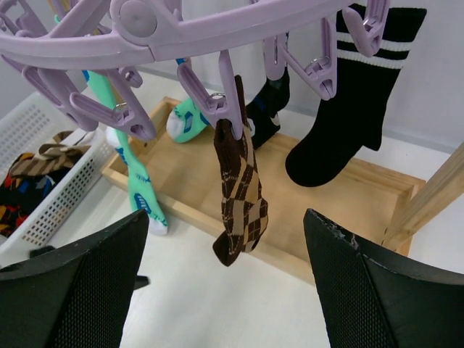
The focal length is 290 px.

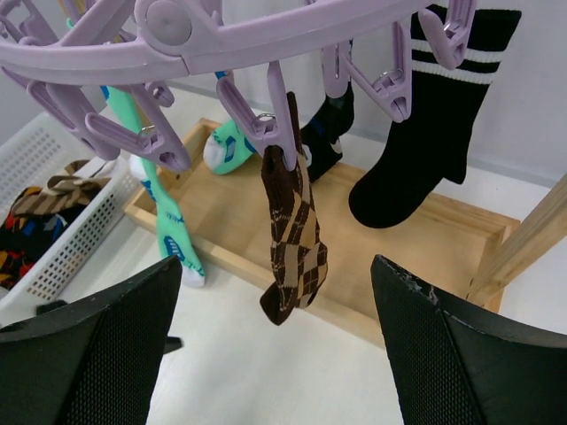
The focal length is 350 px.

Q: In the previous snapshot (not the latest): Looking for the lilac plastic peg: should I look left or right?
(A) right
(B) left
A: A
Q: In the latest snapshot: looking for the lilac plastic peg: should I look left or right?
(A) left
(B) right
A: B
